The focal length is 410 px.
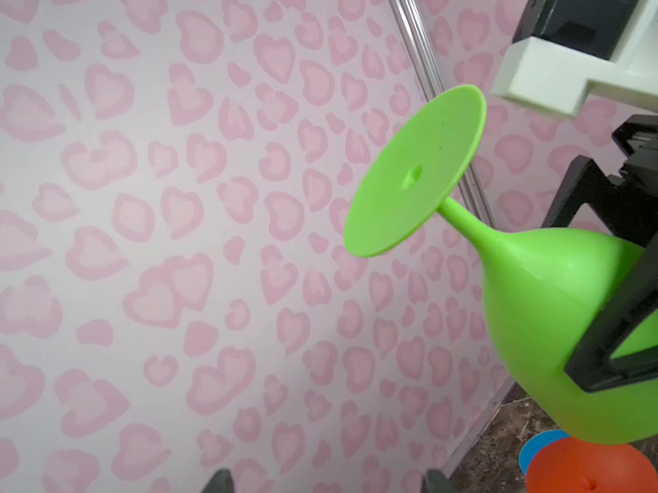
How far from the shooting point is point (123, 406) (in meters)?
0.481

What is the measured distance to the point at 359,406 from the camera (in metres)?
0.669

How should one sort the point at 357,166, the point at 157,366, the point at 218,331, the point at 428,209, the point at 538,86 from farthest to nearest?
the point at 357,166
the point at 218,331
the point at 157,366
the point at 538,86
the point at 428,209

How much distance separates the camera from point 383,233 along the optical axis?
0.515 feet

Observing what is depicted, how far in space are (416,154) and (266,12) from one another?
589 mm

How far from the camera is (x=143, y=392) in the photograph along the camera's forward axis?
49.5 cm

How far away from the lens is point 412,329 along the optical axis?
0.750 m

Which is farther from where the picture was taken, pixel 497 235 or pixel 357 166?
pixel 357 166

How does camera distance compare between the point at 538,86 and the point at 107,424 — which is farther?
the point at 107,424

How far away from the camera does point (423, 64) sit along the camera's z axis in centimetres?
80.7

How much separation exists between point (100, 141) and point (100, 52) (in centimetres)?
10.6

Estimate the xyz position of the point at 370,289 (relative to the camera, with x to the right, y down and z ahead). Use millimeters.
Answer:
(69, 69, 706)

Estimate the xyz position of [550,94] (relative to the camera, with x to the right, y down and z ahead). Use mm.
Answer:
(85, -54, 160)

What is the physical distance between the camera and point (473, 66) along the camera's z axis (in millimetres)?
772

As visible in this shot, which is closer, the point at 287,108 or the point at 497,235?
the point at 497,235

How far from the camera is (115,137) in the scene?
513mm

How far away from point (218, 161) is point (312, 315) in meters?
0.255

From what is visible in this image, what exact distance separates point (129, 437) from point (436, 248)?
590 millimetres

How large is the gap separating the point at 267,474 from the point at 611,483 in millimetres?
436

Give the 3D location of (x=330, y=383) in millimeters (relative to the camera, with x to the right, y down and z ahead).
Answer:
(1, 201, 643)

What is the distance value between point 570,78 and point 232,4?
0.590 metres

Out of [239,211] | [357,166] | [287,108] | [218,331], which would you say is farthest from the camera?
[357,166]

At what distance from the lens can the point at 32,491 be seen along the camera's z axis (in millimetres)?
423
